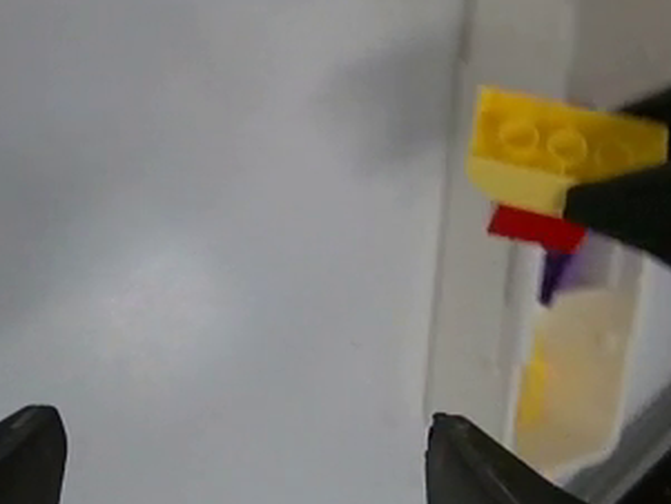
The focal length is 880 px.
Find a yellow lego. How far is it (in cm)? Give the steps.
Position in the image: (538, 148)
Edges: (554, 214), (576, 107)
Span in the image = √((576 - 554)² + (214 - 107)²) = 109 px
Real span ≈ 3.7 cm
Depth = focal length × real span / span in the image = 880 × 3.7 / 109 = 29.9 cm
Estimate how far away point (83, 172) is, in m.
0.320
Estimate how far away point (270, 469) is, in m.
0.411
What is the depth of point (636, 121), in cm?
28.9
